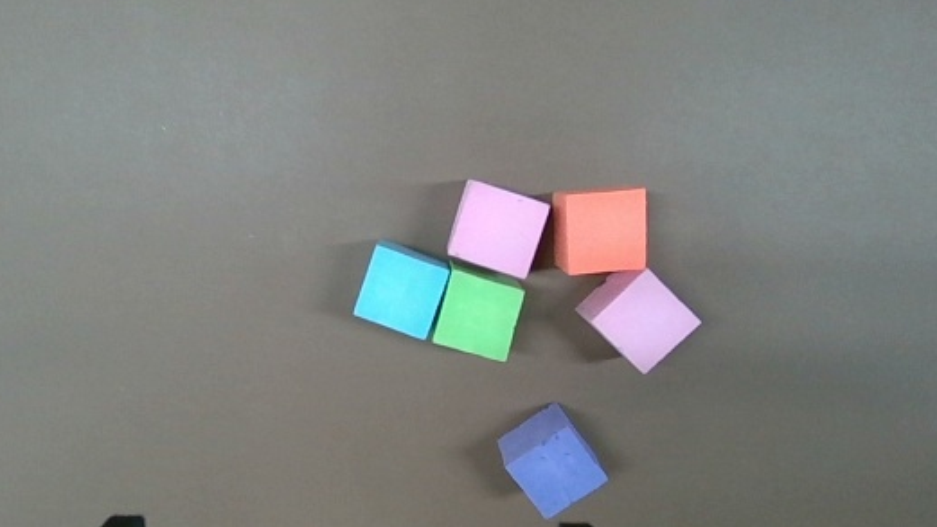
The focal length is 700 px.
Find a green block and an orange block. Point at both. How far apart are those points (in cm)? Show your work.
Green block: at (484, 301), depth ≈ 54.4 cm
Orange block: at (599, 225), depth ≈ 53.0 cm
Difference across the image ≈ 10.3 cm
Depth difference = 54.4 − 53.0 = 1.4 cm
Distance = √(difference across the image² + depth difference²) = √(10.3² + 1.4²) = 10.4 cm
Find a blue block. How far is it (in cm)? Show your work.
Location: (547, 457)
Opposite edges: (525, 423), (577, 501)
Span in the image = √((577 − 525)² + (501 − 423)²) = 94 px
Physical span ≈ 7.6 cm
Distance = focal length × physical span ÷ span in the image = 700 × 7.6 ÷ 94 = 56.6 cm
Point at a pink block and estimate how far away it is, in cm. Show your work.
Location: (635, 313)
Opposite edges: (605, 282), (672, 349)
Span in the image = √((672 − 605)² + (349 − 282)²) = 95 px
Physical span ≈ 7.4 cm
Distance = focal length × physical span ÷ span in the image = 700 × 7.4 ÷ 95 = 54.5 cm
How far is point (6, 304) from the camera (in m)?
0.621
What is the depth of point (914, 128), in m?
0.565
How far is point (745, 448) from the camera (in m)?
0.616
